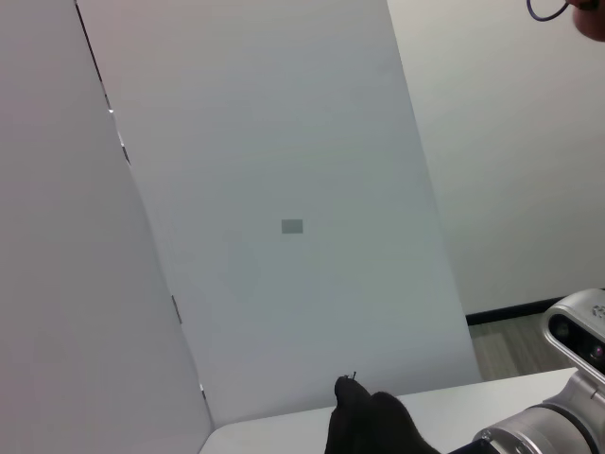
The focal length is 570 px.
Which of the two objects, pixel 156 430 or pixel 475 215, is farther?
pixel 475 215

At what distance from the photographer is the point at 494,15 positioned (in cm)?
220.3

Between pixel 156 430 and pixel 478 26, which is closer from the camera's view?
pixel 156 430

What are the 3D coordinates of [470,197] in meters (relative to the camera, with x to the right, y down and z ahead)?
(0.716, -0.133, 2.379)

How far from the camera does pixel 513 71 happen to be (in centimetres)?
222.8

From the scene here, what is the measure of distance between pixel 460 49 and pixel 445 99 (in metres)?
0.193

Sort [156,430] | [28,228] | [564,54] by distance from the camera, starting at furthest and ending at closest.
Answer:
1. [564,54]
2. [156,430]
3. [28,228]

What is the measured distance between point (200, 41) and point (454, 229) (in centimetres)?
187.3

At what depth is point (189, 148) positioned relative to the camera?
810 mm

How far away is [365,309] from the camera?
0.813m

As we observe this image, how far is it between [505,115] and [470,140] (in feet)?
0.515

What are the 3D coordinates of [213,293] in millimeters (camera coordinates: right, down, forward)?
(-121, 94, 840)

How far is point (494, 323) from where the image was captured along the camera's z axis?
2916mm

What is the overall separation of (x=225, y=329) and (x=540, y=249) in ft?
6.506

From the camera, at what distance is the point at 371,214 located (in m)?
0.792

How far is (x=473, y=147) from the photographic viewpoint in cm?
231.2

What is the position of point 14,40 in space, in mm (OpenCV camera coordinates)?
(-315, -212, 650)

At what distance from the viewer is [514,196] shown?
2355 millimetres

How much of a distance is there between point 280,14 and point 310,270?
349 mm

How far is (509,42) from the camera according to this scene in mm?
2212

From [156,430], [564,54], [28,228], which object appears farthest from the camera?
[564,54]

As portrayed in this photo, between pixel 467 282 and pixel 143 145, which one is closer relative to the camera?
pixel 143 145

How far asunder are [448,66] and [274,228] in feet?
5.580
